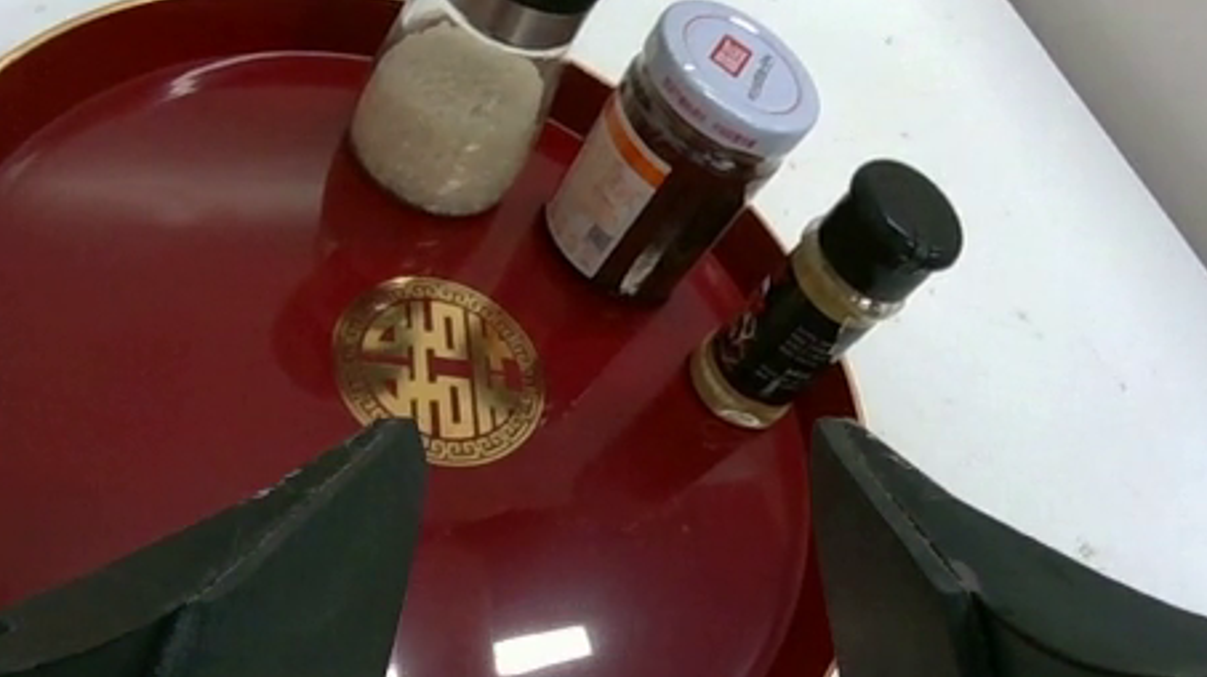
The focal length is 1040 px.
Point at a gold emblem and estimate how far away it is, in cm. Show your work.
Position in the image: (430, 353)
Edge pixels: (343, 312), (537, 424)
Apparent size = sqrt((537 - 343)^2 + (424 - 312)^2) = 224 px
Real size: about 7.0 cm
Depth = focal length * real size / apparent size = 1040 * 7.0 / 224 = 32.5 cm
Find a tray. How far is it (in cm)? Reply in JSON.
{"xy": [139, 286], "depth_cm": 29.6}
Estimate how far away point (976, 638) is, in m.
0.08
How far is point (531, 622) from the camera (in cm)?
29.6
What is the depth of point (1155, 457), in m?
0.51
